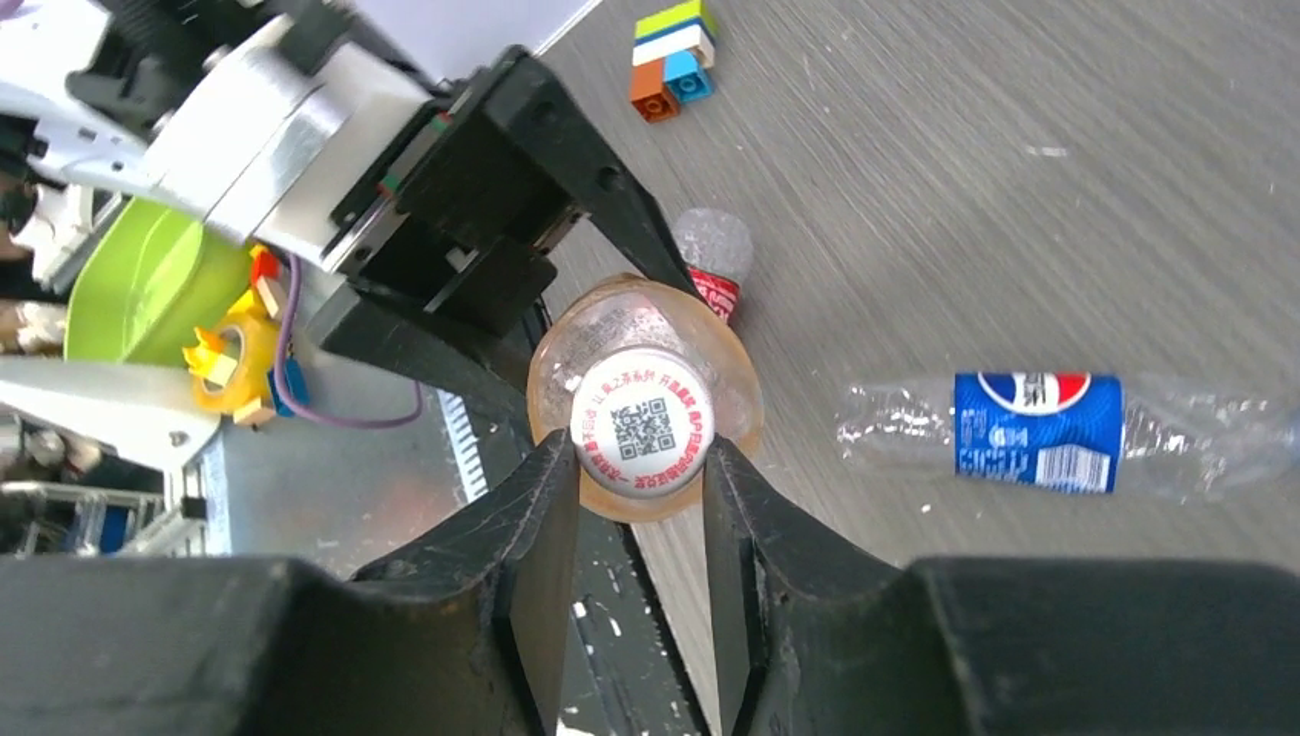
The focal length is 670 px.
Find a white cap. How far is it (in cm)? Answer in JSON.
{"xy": [643, 402], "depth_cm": 13.5}
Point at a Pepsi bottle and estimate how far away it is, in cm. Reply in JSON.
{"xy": [1072, 433], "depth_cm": 32.9}
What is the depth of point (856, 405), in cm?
37.8
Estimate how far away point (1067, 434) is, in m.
0.330
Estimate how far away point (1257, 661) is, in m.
0.031
